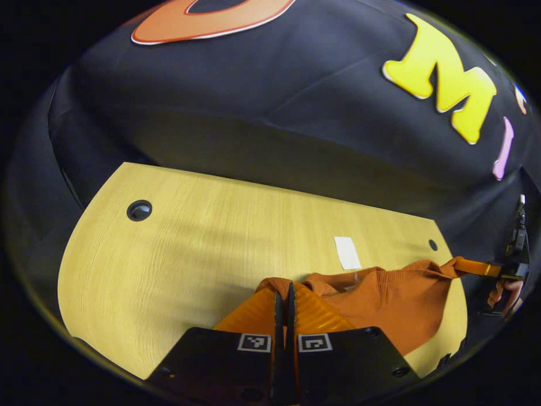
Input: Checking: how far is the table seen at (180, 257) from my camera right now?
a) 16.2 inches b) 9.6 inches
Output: b) 9.6 inches
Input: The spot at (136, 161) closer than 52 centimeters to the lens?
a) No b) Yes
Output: b) Yes
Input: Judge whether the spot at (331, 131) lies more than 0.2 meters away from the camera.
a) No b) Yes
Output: b) Yes
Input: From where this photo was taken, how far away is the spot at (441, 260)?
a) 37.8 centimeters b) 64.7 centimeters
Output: a) 37.8 centimeters
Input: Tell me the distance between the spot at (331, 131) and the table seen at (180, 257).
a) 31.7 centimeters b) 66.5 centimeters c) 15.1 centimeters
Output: a) 31.7 centimeters
